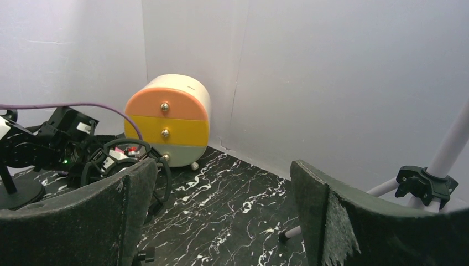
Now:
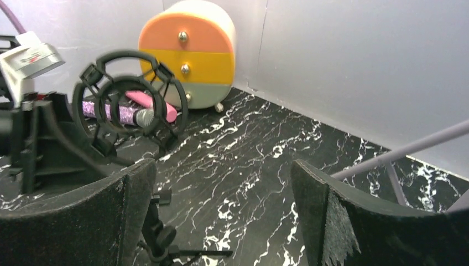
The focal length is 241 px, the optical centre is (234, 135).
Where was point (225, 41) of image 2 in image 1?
[201, 111]
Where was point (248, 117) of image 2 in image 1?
[220, 175]
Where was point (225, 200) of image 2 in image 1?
[199, 256]
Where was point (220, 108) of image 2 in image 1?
[195, 167]
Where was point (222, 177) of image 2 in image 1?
[196, 232]
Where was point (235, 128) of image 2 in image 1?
[209, 186]
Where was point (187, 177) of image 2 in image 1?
[163, 234]
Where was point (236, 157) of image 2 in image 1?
[209, 213]
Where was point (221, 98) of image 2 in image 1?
[197, 158]
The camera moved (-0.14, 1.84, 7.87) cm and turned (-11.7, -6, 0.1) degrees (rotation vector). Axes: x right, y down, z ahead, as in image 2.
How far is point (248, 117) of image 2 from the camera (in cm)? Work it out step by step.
Same point in image 1: (220, 175)
Lens distortion: small
Corrected for the turn = (220, 175) rotated by (11.7, 6, -0.1) degrees = (245, 125)
Disparity in y = 125 − 117 = 8 px, too small to triangulate
Depth ≈ 65.4 cm
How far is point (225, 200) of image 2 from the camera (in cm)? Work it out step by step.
Same point in image 1: (199, 256)
Lens distortion: small
Corrected for the turn = (199, 256) rotated by (11.7, 6, -0.1) degrees = (226, 199)
Disparity in x = 226 − 225 = 1 px, too small to triangulate
Depth ≈ 44.4 cm
